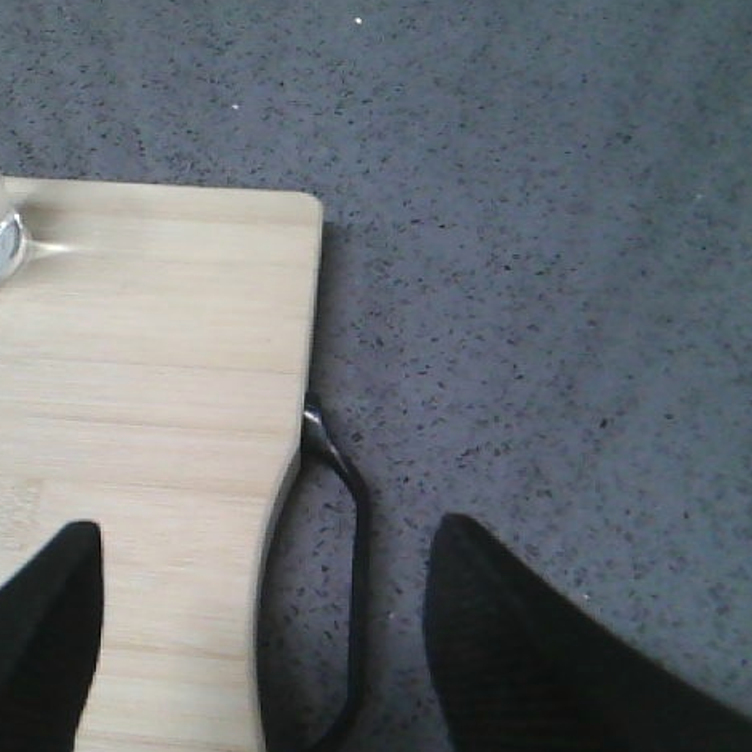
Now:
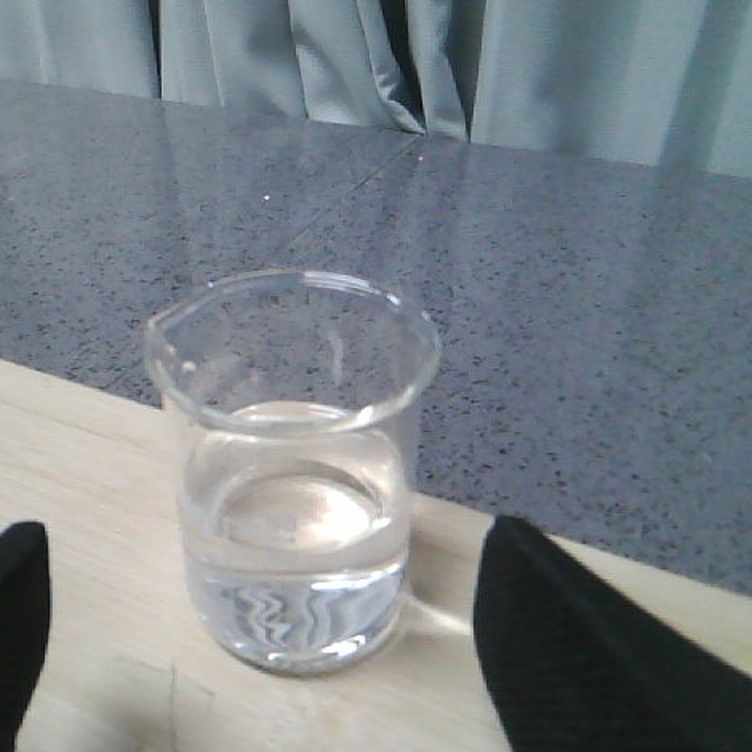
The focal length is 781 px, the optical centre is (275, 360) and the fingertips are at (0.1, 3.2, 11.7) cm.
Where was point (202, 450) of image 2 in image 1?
out of view
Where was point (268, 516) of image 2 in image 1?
out of view
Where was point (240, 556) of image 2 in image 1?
out of view
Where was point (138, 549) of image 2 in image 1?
out of view
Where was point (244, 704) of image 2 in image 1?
out of view
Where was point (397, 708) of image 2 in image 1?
[28, 297]
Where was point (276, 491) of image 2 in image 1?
out of view
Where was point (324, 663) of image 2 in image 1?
out of view
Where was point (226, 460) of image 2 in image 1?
out of view
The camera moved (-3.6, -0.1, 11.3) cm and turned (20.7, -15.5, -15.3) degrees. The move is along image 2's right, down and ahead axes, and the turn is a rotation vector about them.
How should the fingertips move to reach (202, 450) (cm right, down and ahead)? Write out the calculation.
Match in image 1: out of view, so can't triangulate
Estimated depth ≈ 15.8 cm
Right of the camera = (x − centre x) × depth / focal length = (202 − 275) × 15.8 / 781 = -1.5 cm
Down from the camera = (y − centre y) × depth / focal length = (450 − 360) × 15.8 / 781 = 1.8 cm
From the fingertips = (right, down, depth) − fingertips = (-1.5, 1.8, 15.8) − (0.1, 3.2, 11.7) = (-1.6, -1.4, 4.1) cm
Between the fingers? no
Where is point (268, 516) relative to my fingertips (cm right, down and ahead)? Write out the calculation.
Match in image 1: out of view, so can't triangulate
Estimated depth ≈ 15.8 cm
Right of the camera = (x − centre x) × depth / focal length = (268 − 275) × 15.8 / 781 = -0.1 cm
Down from the camera = (y − centre y) × depth / focal length = (516 − 360) × 15.8 / 781 = 3.2 cm
From the fingertips = (right, down, depth) − fingertips = (-0.1, 3.2, 15.8) − (0.1, 3.2, 11.7) = (-0.2, 0.0, 4.1) cm
Between the fingers? no
